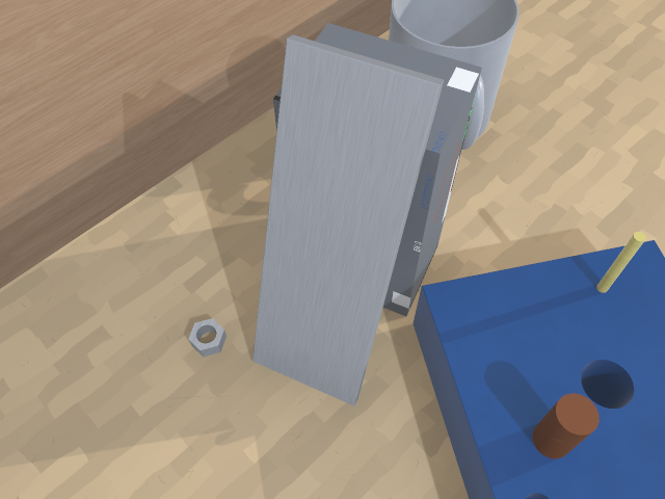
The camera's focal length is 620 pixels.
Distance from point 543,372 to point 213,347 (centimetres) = 19.0
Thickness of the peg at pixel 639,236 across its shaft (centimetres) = 0.6
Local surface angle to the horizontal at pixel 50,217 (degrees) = 90
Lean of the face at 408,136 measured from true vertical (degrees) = 22
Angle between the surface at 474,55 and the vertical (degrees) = 0
